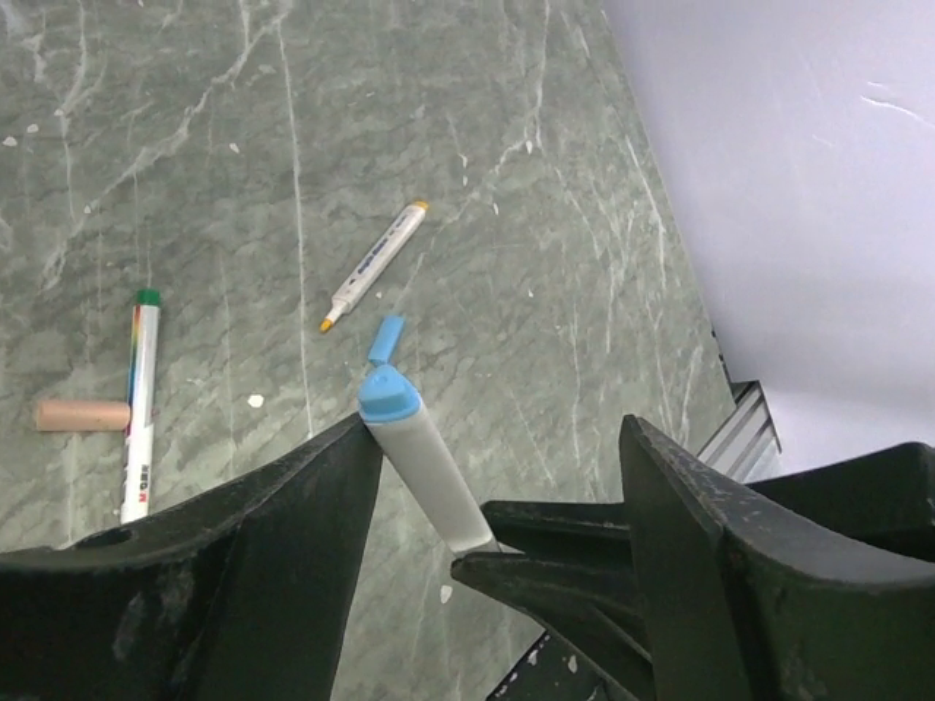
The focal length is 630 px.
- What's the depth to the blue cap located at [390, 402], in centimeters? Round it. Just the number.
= 13
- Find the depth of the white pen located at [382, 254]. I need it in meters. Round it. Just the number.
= 0.37
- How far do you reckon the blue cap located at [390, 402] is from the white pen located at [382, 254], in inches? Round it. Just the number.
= 10
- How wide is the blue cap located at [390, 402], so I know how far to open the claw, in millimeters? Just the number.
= 12
